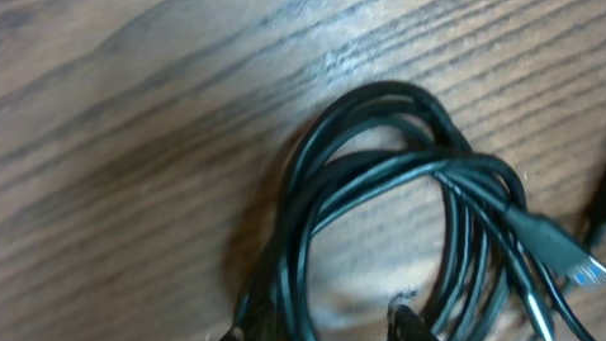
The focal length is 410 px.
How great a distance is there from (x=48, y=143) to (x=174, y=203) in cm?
4.3

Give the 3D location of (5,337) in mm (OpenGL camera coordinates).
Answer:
(-100, -57, -146)

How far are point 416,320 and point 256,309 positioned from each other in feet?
0.11

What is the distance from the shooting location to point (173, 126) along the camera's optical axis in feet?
0.46

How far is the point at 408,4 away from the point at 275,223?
9.0 centimetres

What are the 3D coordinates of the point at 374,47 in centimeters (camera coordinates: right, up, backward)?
(2.5, 4.3, -14.3)

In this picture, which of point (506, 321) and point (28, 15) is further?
point (506, 321)

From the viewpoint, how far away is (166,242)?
146mm

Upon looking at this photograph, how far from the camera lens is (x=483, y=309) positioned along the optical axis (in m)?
0.16

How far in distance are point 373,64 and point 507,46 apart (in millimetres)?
52

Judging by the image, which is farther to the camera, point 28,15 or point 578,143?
point 578,143

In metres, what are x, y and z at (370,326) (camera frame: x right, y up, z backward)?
(0.027, -0.061, -0.158)

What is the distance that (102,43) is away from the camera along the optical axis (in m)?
0.14

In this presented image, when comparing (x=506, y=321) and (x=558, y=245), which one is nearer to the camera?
(x=558, y=245)

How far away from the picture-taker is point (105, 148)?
5.53 inches

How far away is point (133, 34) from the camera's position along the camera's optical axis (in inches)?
5.38

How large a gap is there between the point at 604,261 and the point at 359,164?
0.388 feet

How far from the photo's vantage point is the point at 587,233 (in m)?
0.16

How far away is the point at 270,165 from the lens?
14.6cm

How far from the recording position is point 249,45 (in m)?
0.14

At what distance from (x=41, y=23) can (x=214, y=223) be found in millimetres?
82
